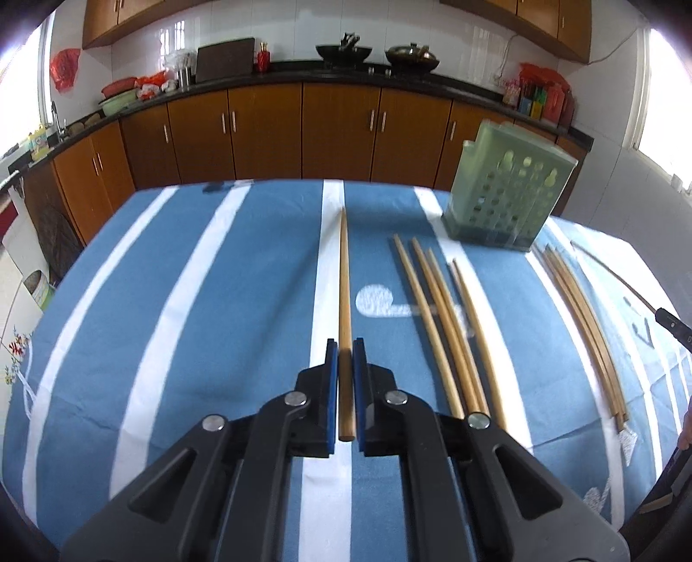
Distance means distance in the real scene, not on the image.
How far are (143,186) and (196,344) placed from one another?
175.0 centimetres

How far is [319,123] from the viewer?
1151 millimetres

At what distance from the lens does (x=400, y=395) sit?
79 millimetres

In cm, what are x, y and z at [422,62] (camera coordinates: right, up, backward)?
(42.2, 120.2, -104.0)

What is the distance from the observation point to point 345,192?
0.34 m

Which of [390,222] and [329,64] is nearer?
[390,222]

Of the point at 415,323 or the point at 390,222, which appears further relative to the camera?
the point at 390,222

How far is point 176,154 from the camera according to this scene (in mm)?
1163

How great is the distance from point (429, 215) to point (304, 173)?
119.1cm

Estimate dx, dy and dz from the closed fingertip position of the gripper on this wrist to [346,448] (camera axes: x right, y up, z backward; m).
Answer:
(0.001, -0.063, -0.005)

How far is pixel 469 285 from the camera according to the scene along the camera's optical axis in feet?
0.79

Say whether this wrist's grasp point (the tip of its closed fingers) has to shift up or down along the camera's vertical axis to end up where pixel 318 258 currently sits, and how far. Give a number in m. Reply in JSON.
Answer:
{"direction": "up", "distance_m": 0.057}

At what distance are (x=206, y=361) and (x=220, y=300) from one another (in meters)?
0.06

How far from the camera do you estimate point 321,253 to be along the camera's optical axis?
0.833 ft

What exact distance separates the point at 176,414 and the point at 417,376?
0.17m

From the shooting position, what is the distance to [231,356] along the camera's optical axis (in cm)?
17.1

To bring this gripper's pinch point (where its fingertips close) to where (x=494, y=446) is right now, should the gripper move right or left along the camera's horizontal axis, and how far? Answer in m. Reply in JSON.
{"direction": "right", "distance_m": 0.041}

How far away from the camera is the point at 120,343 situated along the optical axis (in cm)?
15.8

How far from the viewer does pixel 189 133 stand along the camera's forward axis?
109.2 cm

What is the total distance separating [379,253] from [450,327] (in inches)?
4.08

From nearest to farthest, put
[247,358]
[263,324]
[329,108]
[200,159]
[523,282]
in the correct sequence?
[247,358] < [263,324] < [523,282] < [329,108] < [200,159]

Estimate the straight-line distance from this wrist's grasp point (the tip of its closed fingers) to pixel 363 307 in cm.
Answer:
8.4

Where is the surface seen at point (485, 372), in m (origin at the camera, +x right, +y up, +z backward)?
(0.107, -0.069, -0.175)

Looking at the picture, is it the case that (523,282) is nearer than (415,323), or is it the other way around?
(415,323)

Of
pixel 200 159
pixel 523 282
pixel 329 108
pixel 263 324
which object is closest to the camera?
pixel 263 324

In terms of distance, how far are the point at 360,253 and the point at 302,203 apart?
11.4 cm

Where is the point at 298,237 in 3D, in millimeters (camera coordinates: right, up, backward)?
(-48, 46, -269)
